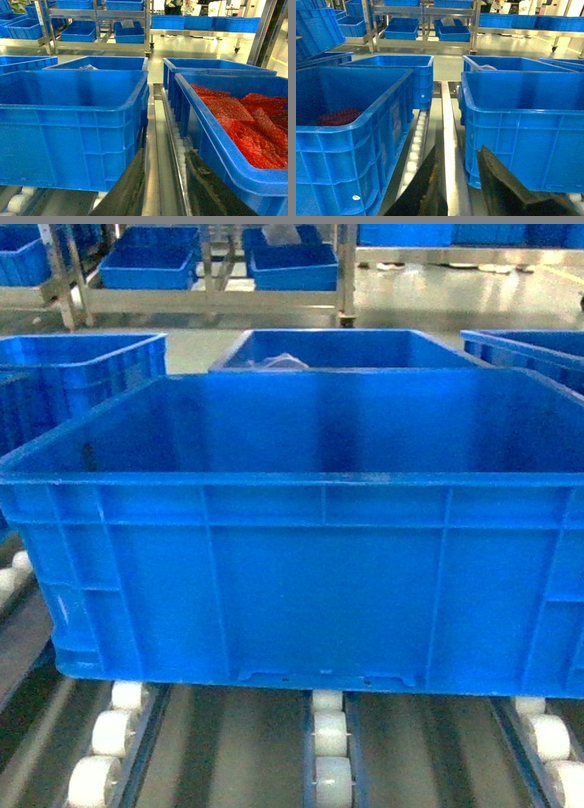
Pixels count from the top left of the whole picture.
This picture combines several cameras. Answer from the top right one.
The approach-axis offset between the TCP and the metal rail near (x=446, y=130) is 362 millimeters.
